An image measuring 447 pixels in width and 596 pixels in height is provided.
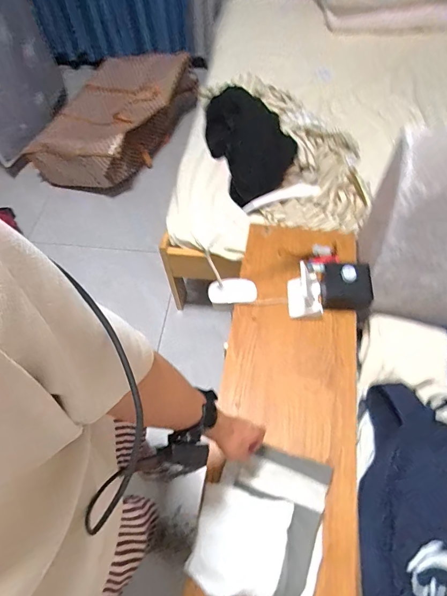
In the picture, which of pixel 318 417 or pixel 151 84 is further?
pixel 151 84

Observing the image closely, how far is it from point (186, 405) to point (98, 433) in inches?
4.08

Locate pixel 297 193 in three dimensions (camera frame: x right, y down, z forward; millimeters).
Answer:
(153, -216, 780)

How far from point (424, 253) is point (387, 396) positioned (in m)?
0.354

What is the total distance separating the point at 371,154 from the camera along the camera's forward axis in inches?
71.96

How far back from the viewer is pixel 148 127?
2.032m

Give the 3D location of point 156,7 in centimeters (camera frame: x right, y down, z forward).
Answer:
(-36.9, -159.5, 206.4)

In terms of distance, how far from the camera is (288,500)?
684mm

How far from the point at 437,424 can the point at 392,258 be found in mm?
404

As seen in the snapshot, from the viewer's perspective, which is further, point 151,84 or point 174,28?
point 174,28

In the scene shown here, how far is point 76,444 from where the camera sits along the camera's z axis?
37.1 centimetres

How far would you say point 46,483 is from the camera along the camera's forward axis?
0.283 m

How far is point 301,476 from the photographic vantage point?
71.1 centimetres

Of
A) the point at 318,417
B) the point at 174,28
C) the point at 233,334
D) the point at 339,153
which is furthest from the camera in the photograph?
the point at 174,28

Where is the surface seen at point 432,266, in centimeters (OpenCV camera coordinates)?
(49.5, -7.4, 88.9)

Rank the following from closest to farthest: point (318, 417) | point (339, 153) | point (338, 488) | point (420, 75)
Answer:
point (338, 488) → point (318, 417) → point (339, 153) → point (420, 75)

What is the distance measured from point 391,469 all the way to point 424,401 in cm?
20.0

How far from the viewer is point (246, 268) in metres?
0.994

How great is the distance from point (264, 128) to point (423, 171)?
685 mm

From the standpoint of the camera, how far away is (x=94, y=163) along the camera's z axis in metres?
1.886

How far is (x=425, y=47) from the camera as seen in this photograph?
171.0 cm

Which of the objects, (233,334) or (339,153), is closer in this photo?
(233,334)

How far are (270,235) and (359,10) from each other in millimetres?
1597
